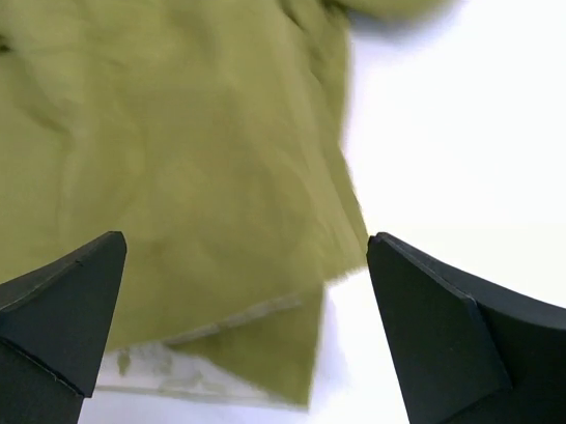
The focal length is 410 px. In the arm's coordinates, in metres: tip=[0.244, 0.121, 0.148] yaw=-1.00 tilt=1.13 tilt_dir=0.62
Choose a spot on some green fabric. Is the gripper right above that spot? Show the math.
Green fabric: at (164, 100)
Where the gripper would land: (270, 263)
Gap right in the image ≈ -0.082 m
Gap up in the image ≈ 0.129 m
Image right, in the arm's axes = (cos(yaw), sin(yaw)) = (cos(-1.00), sin(-1.00)) = (0.540, -0.841)
Image up, in the arm's axes = (-sin(yaw), cos(yaw)) = (0.841, 0.540)
Move = gap right · image right + gap up · image up = -0.082 · (0.540, -0.841) + 0.129 · (0.841, 0.540) = (0.064, 0.139) m
Target = tip + move = (0.244, 0.121) + (0.064, 0.139) = (0.308, 0.260) m
Distance to move = √(0.064² + 0.139²) = 0.153 m
Lined up (within 0.02 m)? 0.153 ≥ 0.02, so no
